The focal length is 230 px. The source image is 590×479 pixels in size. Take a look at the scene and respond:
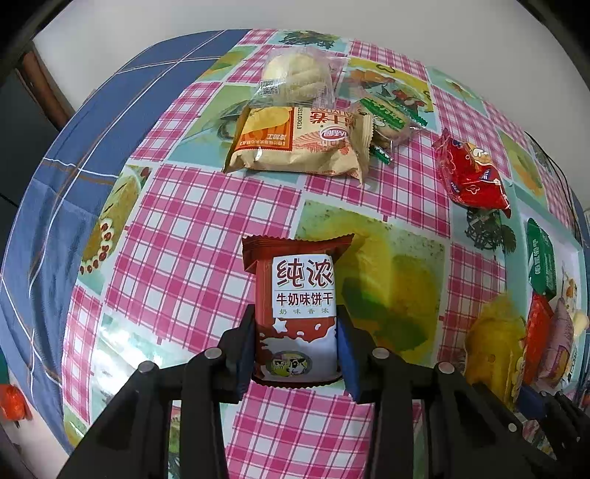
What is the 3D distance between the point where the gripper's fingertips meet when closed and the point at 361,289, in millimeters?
44

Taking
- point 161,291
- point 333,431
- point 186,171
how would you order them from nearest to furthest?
1. point 333,431
2. point 161,291
3. point 186,171

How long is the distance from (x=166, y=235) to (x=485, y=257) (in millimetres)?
257

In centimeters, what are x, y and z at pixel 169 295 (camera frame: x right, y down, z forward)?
(-8.0, 2.7, 12.9)

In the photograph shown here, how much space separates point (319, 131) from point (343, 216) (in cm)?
5.8

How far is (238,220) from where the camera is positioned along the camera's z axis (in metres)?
0.145

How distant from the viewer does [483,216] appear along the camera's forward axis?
15.7 centimetres

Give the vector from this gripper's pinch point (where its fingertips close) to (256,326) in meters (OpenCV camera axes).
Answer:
(-0.018, 0.000, -0.029)

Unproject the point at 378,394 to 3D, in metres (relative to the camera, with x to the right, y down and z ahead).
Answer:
(0.029, 0.049, 0.064)

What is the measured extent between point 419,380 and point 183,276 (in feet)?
0.456

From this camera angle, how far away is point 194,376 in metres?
0.064

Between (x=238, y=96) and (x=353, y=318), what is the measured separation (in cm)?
22.4

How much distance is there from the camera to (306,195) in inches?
5.95

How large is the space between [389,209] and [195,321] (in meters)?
0.151

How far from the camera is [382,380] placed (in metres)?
0.065

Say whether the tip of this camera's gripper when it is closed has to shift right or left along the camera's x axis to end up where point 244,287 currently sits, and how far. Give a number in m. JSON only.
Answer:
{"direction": "left", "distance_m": 0.030}

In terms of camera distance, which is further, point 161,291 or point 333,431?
point 161,291

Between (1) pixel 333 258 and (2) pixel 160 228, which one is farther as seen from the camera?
(2) pixel 160 228

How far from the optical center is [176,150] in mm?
161

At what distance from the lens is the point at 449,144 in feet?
0.380

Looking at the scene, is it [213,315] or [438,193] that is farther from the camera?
[438,193]

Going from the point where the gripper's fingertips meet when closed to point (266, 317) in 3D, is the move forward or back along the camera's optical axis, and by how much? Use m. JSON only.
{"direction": "back", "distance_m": 0.029}

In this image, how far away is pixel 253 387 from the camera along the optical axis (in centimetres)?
11.6

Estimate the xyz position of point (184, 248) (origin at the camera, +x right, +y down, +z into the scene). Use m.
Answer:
(-0.073, -0.003, 0.138)

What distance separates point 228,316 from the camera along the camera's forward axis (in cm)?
12.7

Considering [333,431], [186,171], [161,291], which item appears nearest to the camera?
[333,431]

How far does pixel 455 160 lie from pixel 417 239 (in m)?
0.066
